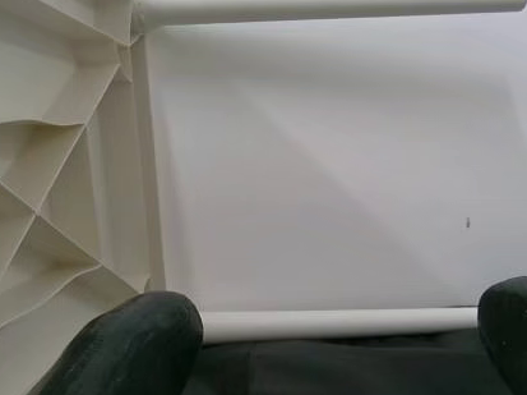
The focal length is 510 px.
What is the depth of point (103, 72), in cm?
36.0
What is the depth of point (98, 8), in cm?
35.5
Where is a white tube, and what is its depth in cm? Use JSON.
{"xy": [162, 3], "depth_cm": 38.6}
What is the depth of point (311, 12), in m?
0.411
